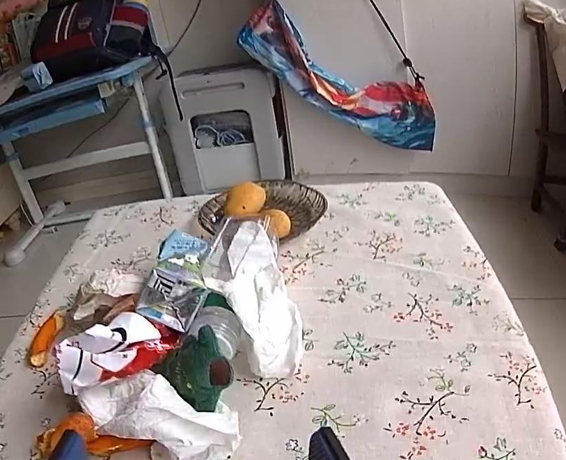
The surface at (282, 374) is more remote from the camera than the surface at (441, 412) by five centimetres.
distance from the surface at (54, 200) to the dish at (305, 200) is roughly one hundred fifty-six centimetres
The dish at (305, 200) has a depth from the camera of fifty-three centimetres.
The z-distance from the camera to the surface at (528, 138) is one hundred thirty-one centimetres.
